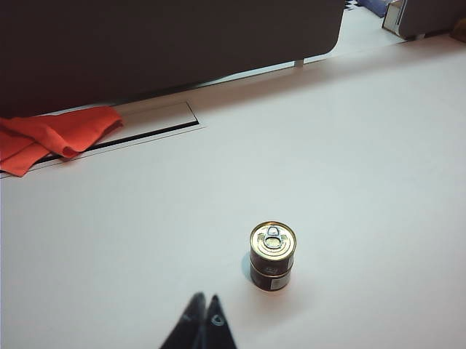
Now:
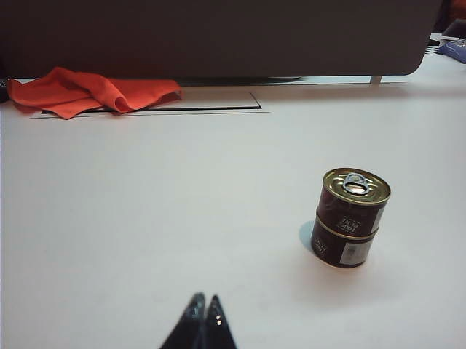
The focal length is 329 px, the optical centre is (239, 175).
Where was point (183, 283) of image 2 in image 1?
[161, 333]
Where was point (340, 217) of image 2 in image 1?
[264, 266]
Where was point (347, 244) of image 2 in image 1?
[273, 280]
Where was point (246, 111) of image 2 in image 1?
[185, 130]
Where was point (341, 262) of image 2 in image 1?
[271, 288]
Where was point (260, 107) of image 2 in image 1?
[197, 121]
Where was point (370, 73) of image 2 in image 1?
[294, 59]
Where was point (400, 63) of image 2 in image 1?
[319, 45]
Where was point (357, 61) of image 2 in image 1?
[280, 52]
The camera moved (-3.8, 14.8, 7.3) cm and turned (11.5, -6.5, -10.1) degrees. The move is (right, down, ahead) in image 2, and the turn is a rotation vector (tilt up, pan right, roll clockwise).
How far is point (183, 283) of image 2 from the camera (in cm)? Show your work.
In image 1: (161, 333)
Lens distortion: small
Corrected for the turn = (161, 333) rotated by (-11.5, 6.5, 10.1) degrees = (157, 403)
Disparity in y = 403 − 283 = 120 px
Pixels from centre = 403 − 175 = 228 px
Depth = (focal length × move down − pixels from centre × move ahead) / disparity = (329 × 14.8 − 228 × 7.3) / 120 = (4869.2 − 1664.4) / 120 = 3204.8 / 120 = 26.7 cm
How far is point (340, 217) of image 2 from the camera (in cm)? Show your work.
In image 1: (264, 266)
Lens distortion: small
Corrected for the turn = (264, 266) rotated by (-11.5, 6.5, 10.1) degrees = (281, 351)
Disparity in y = 351 − 217 = 134 px
Pixels from centre = 351 − 175 = 176 px
Depth = (focal length × move down − pixels from centre × move ahead) / disparity = (329 × 14.8 − 176 × 7.3) / 134 = (4869.2 − 1284.8) / 134 = 3584.4 / 134 = 26.7 cm
